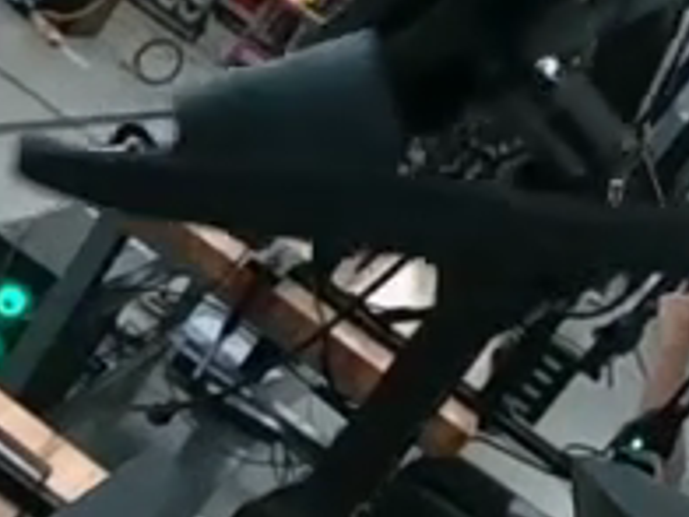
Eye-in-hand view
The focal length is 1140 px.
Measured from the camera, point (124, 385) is 10 ft away.
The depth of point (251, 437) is 10 ft.
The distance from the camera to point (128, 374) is 10 ft.
